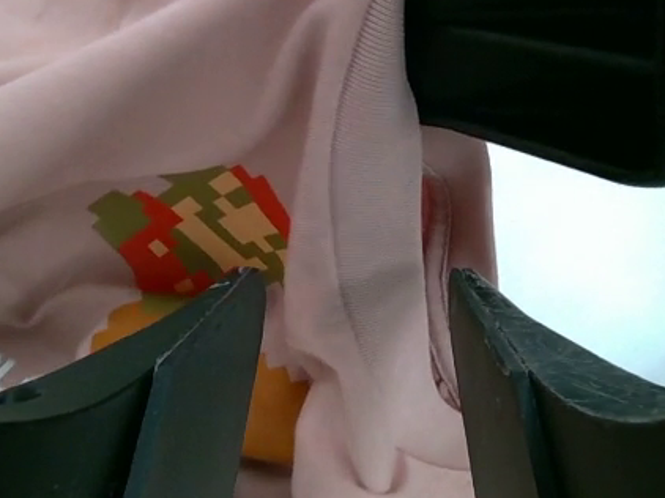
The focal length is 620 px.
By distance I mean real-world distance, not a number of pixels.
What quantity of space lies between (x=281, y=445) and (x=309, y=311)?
7.9 cm

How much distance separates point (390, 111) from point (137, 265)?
131 millimetres

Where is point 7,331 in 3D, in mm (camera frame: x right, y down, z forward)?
(-124, 31, 246)

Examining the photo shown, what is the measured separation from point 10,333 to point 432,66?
7.85 inches

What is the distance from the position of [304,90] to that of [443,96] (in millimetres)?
35

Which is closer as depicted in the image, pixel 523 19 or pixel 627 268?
pixel 523 19

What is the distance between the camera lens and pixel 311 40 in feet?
0.45

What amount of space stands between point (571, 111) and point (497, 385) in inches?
2.12

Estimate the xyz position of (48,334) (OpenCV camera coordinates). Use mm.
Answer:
(-108, 32, 244)

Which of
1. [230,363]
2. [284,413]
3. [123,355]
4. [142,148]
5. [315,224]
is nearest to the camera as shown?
[123,355]

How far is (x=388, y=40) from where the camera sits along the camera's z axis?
0.409 ft

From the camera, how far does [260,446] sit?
0.22m

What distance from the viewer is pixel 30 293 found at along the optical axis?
9.43 inches

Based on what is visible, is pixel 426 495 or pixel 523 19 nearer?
pixel 523 19

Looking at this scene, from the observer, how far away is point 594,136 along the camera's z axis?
0.359 ft

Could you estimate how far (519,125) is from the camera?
0.12 metres

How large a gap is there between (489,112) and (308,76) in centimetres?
4.5

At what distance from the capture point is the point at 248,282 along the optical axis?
5.40 inches

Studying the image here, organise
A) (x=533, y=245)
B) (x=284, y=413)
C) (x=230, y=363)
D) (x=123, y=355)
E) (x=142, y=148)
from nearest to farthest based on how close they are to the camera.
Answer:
(x=123, y=355) → (x=230, y=363) → (x=142, y=148) → (x=284, y=413) → (x=533, y=245)

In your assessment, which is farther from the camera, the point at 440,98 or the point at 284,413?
the point at 284,413

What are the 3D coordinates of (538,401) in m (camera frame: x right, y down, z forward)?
(0.025, 0.018, 0.073)

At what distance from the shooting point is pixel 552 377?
80 mm

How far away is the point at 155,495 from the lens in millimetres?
82
